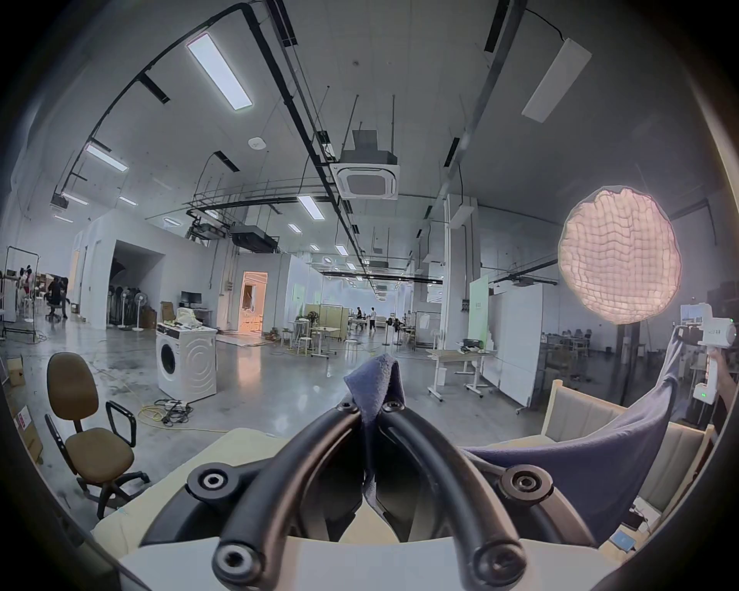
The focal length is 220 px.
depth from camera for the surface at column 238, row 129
Close to 3.663 m.
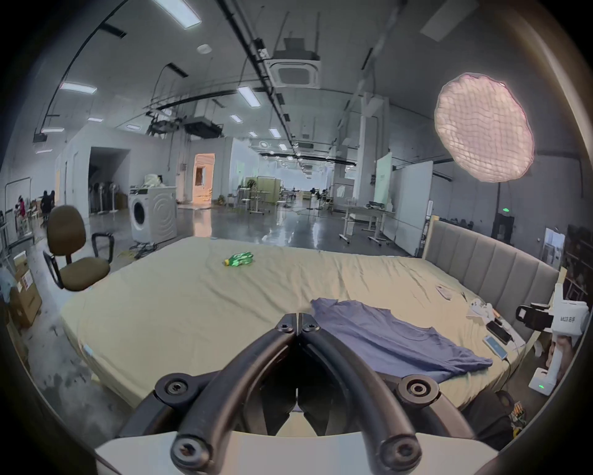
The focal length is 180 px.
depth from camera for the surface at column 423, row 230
Close to 2.555 m.
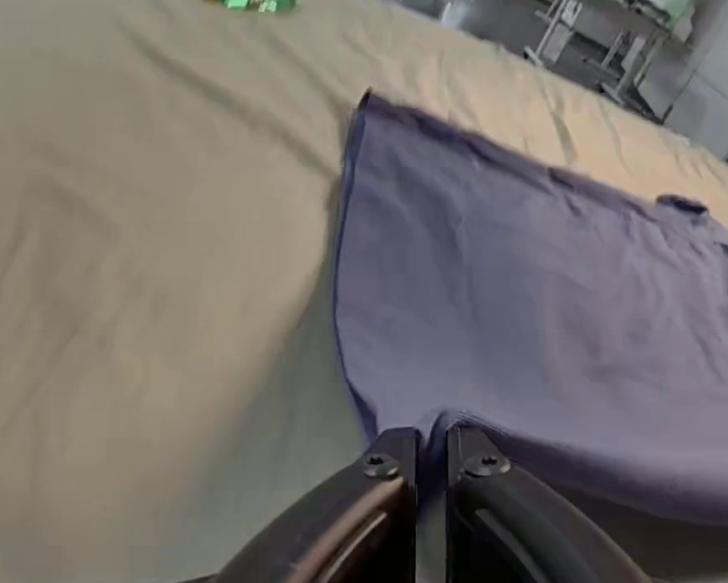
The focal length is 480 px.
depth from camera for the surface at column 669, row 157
Close to 0.847 m.
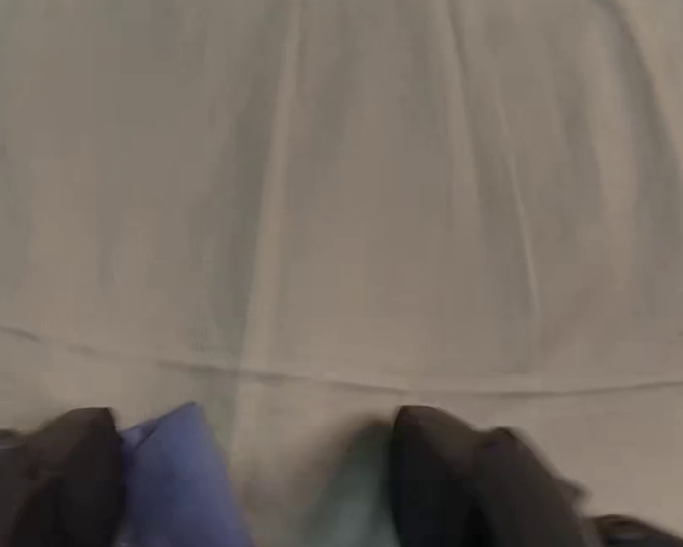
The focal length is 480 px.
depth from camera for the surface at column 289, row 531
Close to 0.107 m.
